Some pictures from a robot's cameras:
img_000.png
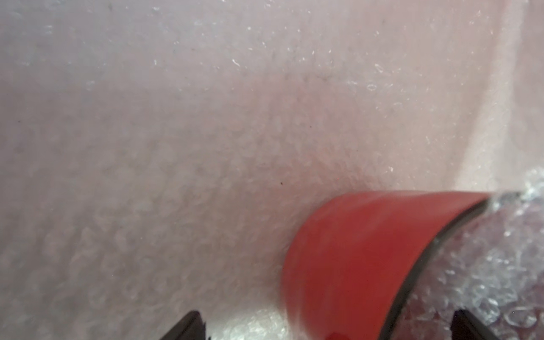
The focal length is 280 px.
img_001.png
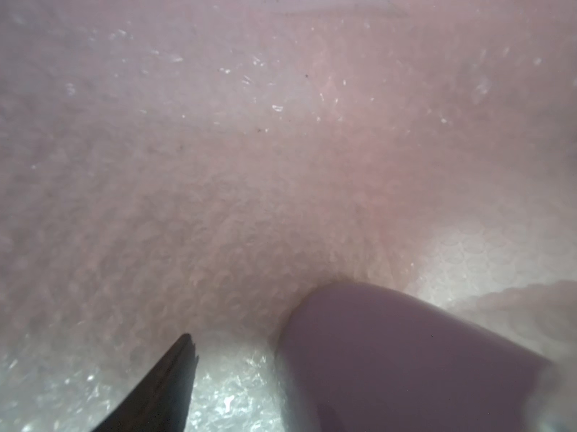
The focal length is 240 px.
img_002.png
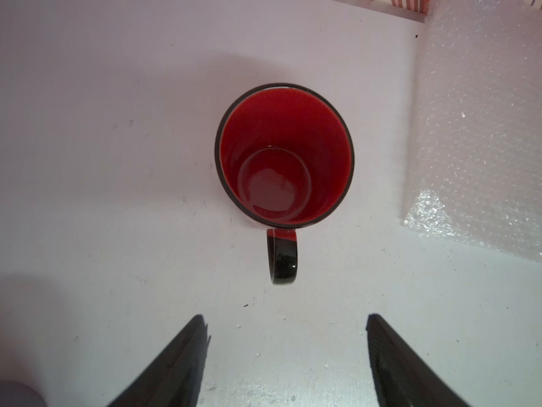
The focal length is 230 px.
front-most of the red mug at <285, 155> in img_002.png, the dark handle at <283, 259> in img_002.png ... The dark handle.
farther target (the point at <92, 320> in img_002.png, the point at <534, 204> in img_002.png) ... The point at <534, 204> in img_002.png.
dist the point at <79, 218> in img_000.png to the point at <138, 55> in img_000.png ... 6.1 cm.
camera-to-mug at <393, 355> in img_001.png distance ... 8.5 cm.
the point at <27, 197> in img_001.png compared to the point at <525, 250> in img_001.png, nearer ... The point at <27, 197> in img_001.png.
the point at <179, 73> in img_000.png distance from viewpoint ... 12.6 cm.
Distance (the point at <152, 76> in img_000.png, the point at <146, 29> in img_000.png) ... 1.7 cm.
